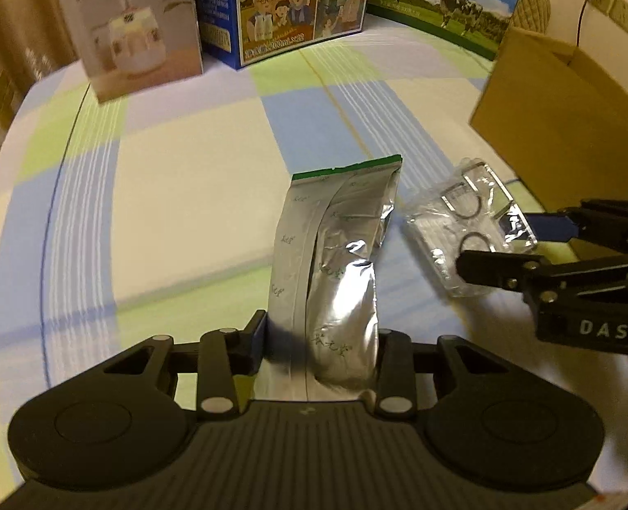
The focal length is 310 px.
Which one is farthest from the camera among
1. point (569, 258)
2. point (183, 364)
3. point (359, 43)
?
point (359, 43)

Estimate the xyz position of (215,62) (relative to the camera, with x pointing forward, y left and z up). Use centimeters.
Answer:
(30.4, 11.9, 23.3)

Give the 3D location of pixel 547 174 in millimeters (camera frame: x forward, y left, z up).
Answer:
(220, -222, 74)

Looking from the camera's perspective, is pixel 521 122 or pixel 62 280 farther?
pixel 521 122

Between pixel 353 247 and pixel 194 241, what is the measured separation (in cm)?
12.3

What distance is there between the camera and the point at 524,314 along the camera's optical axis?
0.192 meters

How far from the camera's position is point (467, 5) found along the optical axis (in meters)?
0.324

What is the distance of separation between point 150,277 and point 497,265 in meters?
0.207

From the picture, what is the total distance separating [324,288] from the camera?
12.3 centimetres

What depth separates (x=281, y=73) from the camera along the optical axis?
0.297m

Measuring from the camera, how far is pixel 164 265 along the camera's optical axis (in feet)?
0.622

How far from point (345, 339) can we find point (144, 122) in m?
0.279

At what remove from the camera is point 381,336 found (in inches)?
4.20

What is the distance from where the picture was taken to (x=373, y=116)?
272 mm

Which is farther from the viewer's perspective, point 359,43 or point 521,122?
point 359,43

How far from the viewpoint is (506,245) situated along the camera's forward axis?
0.163 metres

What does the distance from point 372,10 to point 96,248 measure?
564mm

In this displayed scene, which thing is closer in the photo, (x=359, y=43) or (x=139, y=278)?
(x=139, y=278)

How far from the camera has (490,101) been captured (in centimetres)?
24.2

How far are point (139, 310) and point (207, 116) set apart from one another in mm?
188

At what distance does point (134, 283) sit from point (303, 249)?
0.128 metres

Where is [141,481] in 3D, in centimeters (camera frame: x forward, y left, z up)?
(3.5, 2.9, -3.9)

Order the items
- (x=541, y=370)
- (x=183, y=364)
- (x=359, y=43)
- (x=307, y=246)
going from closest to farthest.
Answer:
(x=183, y=364)
(x=307, y=246)
(x=541, y=370)
(x=359, y=43)
